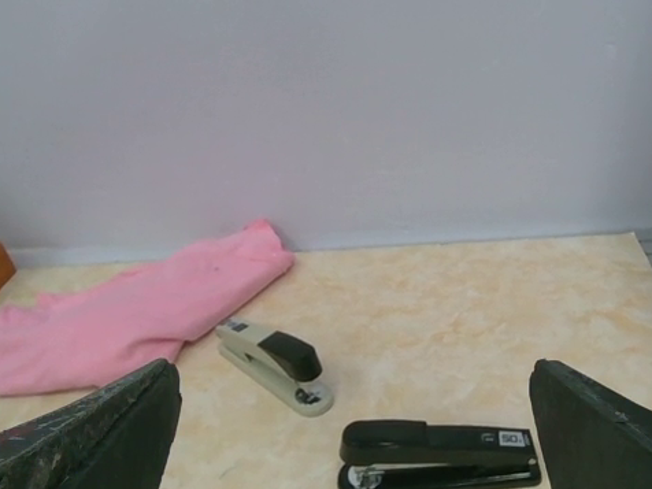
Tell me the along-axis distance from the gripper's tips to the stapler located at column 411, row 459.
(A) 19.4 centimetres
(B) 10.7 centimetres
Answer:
B
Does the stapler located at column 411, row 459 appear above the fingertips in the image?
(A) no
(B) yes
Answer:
A
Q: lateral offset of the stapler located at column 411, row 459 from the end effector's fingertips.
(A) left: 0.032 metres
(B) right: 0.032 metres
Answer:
B
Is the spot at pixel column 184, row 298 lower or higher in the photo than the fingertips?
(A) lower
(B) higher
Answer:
B
